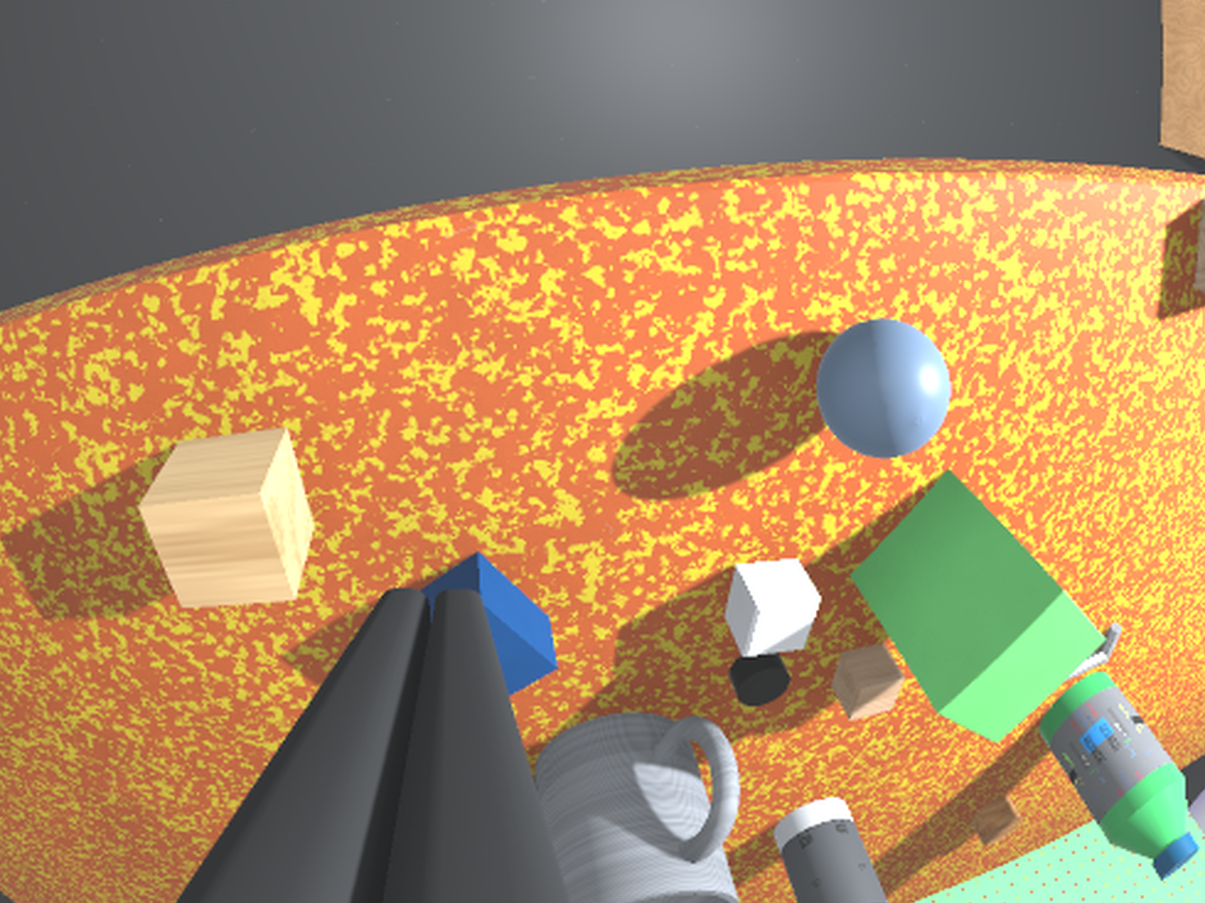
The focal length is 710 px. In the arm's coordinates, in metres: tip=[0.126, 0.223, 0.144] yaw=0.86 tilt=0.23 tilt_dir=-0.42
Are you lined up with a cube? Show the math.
Cube: pixel (229, 520)
Going straight down, the gripper lands at: (443, 328)
Gap right in the picture ≈ -0.060 m
Gap up in the picture ≈ -0.037 m
Picture right, in the arm's axes = (cos(yaw), sin(yaw)) = (cos(0.86), sin(0.86)) = (0.652, 0.758)
Picture up, in the arm's axes = (-sin(yaw), cos(yaw)) = (-0.758, 0.652)
Move = gap right × picture right + gap up × picture up = -0.060 × (0.652, 0.758) + (-0.037) × (-0.758, 0.652) = (-0.011, -0.070) m
Target = tip + move = (0.126, 0.223) + (-0.011, -0.070) = (0.115, 0.153) m
Length of the move = √((-0.011)² + (-0.070)²) = 0.071 m
Lined up (within 0.02 m)? 0.071 ≥ 0.02, so no
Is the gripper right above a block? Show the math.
Block: pixel (507, 621)
Going straight down, the gripper lands at: (443, 328)
Gap right in the picture ≈ 0.017 m
Gap up in the picture ≈ -0.090 m
Picture right, in the arm's axes = (cos(yaw), sin(yaw)) = (cos(0.86), sin(0.86)) = (0.652, 0.758)
Picture up, in the arm's axes = (-sin(yaw), cos(yaw)) = (-0.758, 0.652)
Move = gap right × picture right + gap up × picture up = 0.017 × (0.652, 0.758) + (-0.090) × (-0.758, 0.652) = (0.079, -0.046) m
Target = tip + move = (0.126, 0.223) + (0.079, -0.046) = (0.205, 0.177) m
Length of the move = √(0.079² + (-0.046)²) = 0.091 m
Lined up (within 0.02 m)? 0.091 ≥ 0.02, so no
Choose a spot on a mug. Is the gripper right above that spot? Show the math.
Mug: pixel (640, 832)
Going straight down, the gripper lands at: (443, 328)
Gap right in the picture ≈ 0.064 m
Gap up in the picture ≈ -0.173 m
Picture right, in the arm's axes = (cos(yaw), sin(yaw)) = (cos(0.86), sin(0.86)) = (0.652, 0.758)
Picture up, in the arm's axes = (-sin(yaw), cos(yaw)) = (-0.758, 0.652)
Move = gap right × picture right + gap up × picture up = 0.064 × (0.652, 0.758) + (-0.173) × (-0.758, 0.652) = (0.173, -0.064) m
Target = tip + move = (0.126, 0.223) + (0.173, -0.064) = (0.299, 0.159) m
Length of the move = √(0.173² + (-0.064)²) = 0.184 m
Lined up (within 0.02 m)? 0.184 ≥ 0.02, so no
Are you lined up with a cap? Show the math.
Cap: pixel (758, 677)
Going straight down, the gripper lands at: (443, 328)
Gap right in the picture ≈ 0.120 m
Gap up in the picture ≈ -0.144 m
Picture right, in the arm's axes = (cos(yaw), sin(yaw)) = (cos(0.86), sin(0.86)) = (0.652, 0.758)
Picture up, in the arm's axes = (-sin(yaw), cos(yaw)) = (-0.758, 0.652)
Move = gap right × picture right + gap up × picture up = 0.120 × (0.652, 0.758) + (-0.144) × (-0.758, 0.652) = (0.187, -0.003) m
Target = tip + move = (0.126, 0.223) + (0.187, -0.003) = (0.313, 0.220) m
Length of the move = √(0.187² + (-0.003)²) = 0.187 m
Lined up (within 0.02 m)? 0.187 ≥ 0.02, so no
